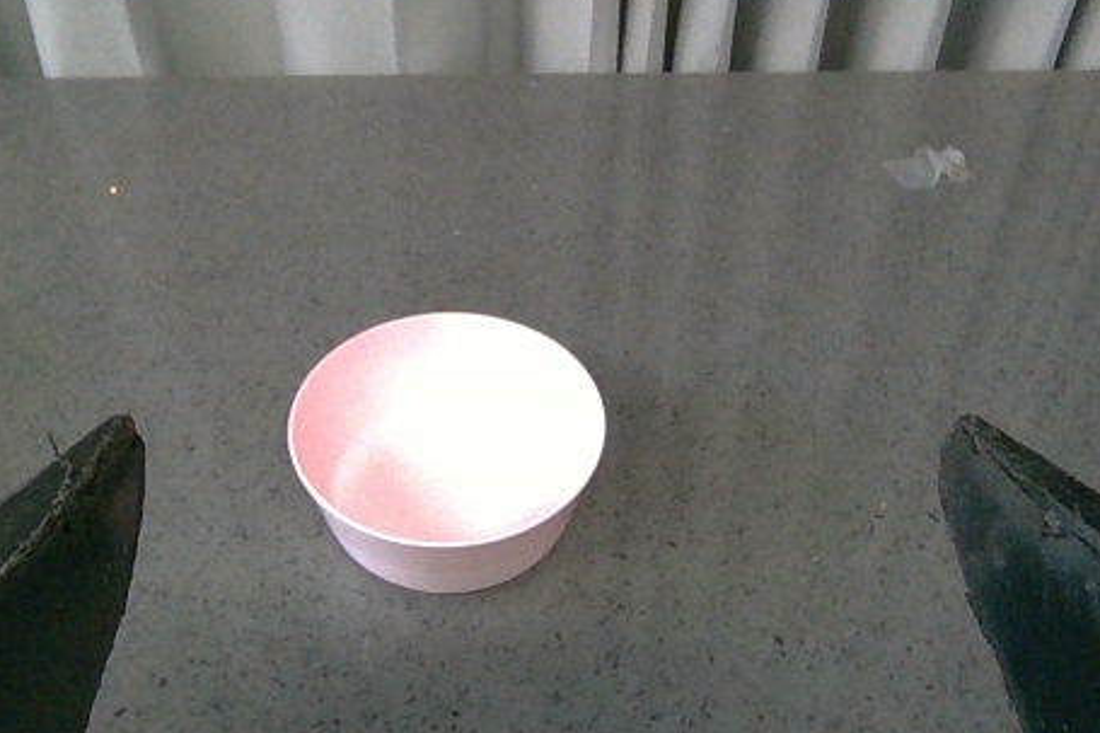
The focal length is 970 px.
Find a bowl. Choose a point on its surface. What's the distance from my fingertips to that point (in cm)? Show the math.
Where the fingertips would meet: at (538, 443), depth ≈ 10.0 cm
Bowl: at (443, 446), depth ≈ 41.0 cm
Forward = object depth - fingertip depth = 41.0 - 10.0 = 31.0 cm
Right of the fingertips ≈ -1.6 cm
Down from the fingertips ≈ 7.1 cm
Distance = √(forward² + right² + down²) = √(31.0² + (-1.6)² + 7.1²) = 31.8 cm
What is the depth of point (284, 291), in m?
0.505
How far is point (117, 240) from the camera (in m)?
0.547
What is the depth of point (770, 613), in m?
0.343
